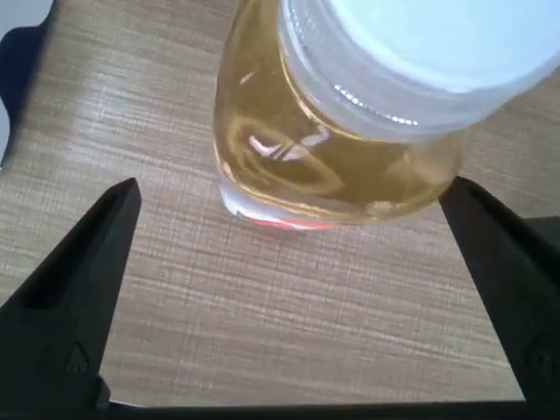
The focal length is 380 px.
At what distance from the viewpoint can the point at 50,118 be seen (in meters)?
0.210

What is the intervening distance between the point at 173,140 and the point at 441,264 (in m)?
0.173

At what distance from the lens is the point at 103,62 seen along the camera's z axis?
0.714ft

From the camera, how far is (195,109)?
22.2 cm

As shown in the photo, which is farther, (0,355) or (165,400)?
(165,400)

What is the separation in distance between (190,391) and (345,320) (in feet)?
0.310

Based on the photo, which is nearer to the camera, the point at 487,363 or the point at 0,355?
the point at 0,355

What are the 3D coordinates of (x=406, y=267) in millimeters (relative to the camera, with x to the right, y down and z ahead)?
(73, 34, 227)

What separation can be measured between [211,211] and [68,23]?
141 millimetres

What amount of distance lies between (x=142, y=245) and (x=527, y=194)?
232mm

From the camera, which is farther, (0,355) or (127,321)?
(127,321)

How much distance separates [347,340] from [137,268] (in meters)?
0.125

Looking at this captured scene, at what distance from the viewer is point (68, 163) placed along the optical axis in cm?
21.0

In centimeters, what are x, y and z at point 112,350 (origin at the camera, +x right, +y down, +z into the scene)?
(-9.1, 7.6, 20.2)

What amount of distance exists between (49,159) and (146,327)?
4.31 inches

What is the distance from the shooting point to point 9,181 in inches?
8.05

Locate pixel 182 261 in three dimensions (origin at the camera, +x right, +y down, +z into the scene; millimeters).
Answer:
(-55, 29, 212)

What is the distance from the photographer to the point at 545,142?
246mm

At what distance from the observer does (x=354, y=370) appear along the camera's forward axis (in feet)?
0.715

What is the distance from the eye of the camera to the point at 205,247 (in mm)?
214

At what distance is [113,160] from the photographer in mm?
213
